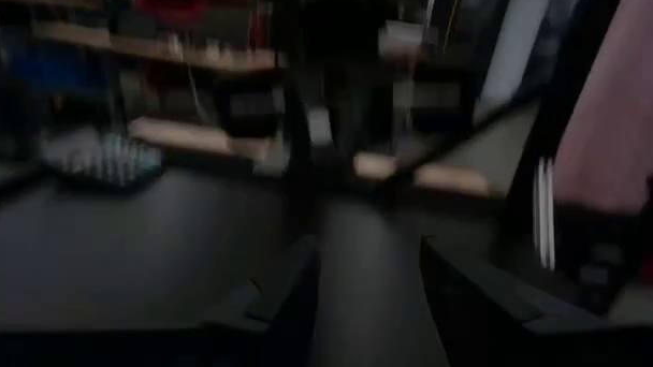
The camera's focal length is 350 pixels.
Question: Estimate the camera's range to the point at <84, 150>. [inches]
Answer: 21.6 inches or so.

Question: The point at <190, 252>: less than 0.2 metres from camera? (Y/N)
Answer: N

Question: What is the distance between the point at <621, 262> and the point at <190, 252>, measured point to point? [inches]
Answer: Best guess: 26.7 inches.

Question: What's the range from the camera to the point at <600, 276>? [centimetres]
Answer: Looks like 58.1 centimetres.

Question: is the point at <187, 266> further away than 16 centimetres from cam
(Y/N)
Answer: Y

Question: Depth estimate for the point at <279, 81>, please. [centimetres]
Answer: The point at <279, 81> sits about 24.3 centimetres away.

